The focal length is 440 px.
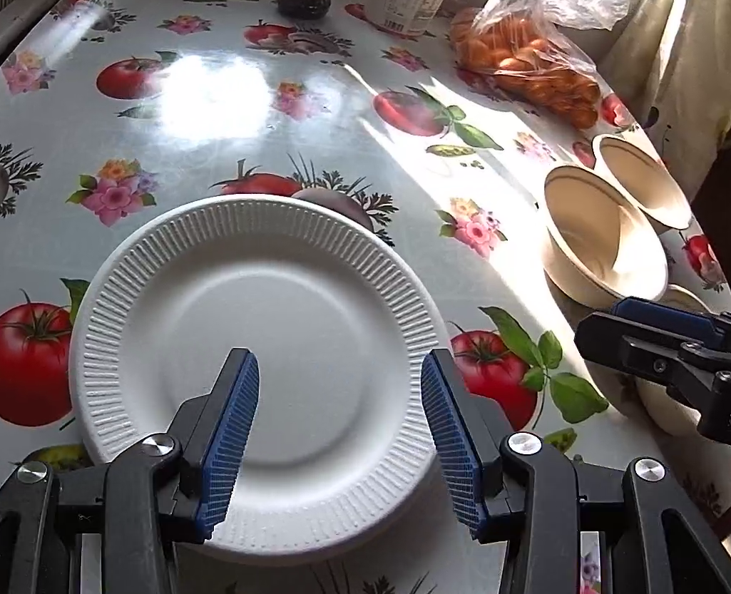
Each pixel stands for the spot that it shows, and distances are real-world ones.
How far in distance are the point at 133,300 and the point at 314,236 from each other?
0.098m

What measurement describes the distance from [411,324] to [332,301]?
4.2cm

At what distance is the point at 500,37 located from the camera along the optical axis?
44.8cm

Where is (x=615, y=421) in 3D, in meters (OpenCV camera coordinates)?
(0.170, 0.089, 0.256)

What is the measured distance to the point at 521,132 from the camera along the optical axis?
426 mm

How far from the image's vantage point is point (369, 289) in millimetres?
226

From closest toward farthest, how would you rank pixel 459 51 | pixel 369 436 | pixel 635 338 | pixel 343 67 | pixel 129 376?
pixel 635 338 → pixel 129 376 → pixel 369 436 → pixel 343 67 → pixel 459 51

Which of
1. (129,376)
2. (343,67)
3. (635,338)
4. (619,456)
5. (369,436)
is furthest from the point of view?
(343,67)

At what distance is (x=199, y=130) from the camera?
284 mm

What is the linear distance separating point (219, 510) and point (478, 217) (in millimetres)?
287

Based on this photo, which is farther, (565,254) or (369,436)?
(565,254)

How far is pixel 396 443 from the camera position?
0.631ft

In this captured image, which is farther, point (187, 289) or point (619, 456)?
point (619, 456)

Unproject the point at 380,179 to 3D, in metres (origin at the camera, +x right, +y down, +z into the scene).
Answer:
(0.011, -0.085, 0.309)

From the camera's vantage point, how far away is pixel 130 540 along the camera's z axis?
54 mm

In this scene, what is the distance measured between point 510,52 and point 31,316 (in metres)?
0.550

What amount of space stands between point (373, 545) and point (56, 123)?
341mm

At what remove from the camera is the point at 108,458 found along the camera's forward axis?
14.1cm

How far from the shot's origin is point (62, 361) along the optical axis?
175mm

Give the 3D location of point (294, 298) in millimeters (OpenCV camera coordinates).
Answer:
(-35, 1, 216)

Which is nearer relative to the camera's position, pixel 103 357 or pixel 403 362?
pixel 103 357

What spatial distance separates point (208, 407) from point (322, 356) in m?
0.117

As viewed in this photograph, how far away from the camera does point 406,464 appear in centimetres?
18.6
